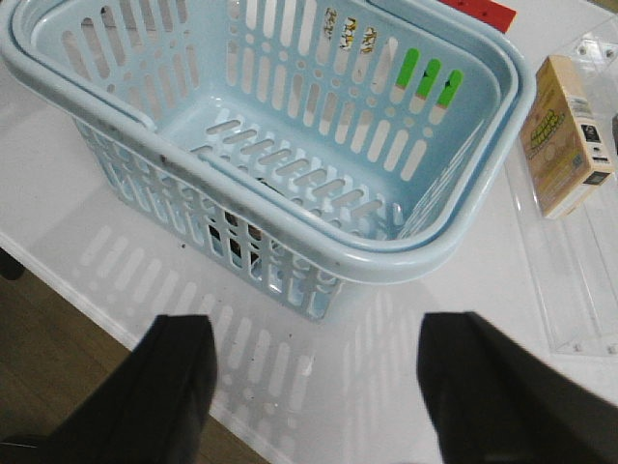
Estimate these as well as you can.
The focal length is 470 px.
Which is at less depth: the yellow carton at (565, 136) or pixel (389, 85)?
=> Pixel (389, 85).
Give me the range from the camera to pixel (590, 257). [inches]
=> Approximately 18.9 in.
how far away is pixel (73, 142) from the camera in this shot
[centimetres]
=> Approximately 47.5 cm.
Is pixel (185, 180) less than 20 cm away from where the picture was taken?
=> No.
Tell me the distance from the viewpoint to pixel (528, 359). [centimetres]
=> Approximately 8.8 cm.
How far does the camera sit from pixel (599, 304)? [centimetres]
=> Approximately 45.3 cm.
